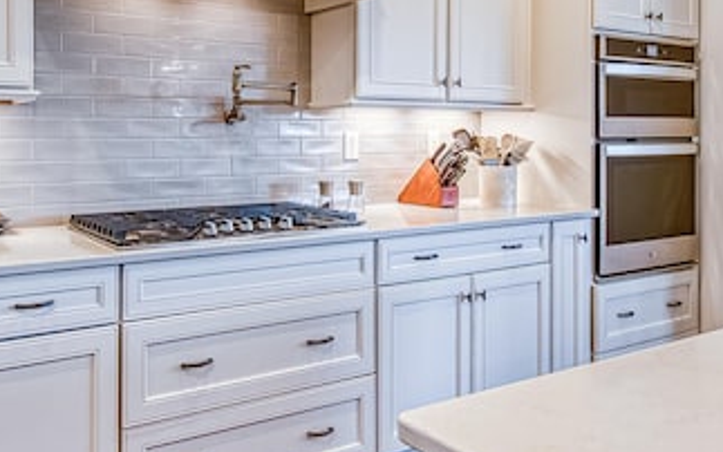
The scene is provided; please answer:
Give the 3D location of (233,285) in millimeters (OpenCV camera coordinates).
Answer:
(-389, 177, 2190)

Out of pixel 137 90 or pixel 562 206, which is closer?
pixel 137 90

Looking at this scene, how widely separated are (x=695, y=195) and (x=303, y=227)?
2.06 m

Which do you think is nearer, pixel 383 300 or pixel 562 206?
pixel 383 300

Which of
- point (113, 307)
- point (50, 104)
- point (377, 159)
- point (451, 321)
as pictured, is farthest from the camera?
point (377, 159)

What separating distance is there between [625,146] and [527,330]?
900 mm

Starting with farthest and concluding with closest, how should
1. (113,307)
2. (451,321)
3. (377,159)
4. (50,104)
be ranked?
(377,159)
(451,321)
(50,104)
(113,307)

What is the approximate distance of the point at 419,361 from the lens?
2703 mm

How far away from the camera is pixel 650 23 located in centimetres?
328

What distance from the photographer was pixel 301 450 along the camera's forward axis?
242 cm

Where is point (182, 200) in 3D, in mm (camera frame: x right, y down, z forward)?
(-682, -96, 2699)

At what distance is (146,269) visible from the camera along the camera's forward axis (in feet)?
6.56

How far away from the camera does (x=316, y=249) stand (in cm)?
237

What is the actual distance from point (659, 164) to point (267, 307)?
6.57 feet

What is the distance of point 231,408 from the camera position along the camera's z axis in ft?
7.33

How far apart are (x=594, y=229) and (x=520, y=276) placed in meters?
0.46

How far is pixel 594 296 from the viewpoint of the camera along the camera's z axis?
325 centimetres

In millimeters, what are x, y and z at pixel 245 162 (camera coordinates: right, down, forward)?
(-468, -255, 2858)

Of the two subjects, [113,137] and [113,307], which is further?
[113,137]

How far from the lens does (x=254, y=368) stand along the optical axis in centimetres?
227

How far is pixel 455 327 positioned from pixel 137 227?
125cm

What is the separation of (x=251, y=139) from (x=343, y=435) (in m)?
1.15

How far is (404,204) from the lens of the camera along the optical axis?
327cm
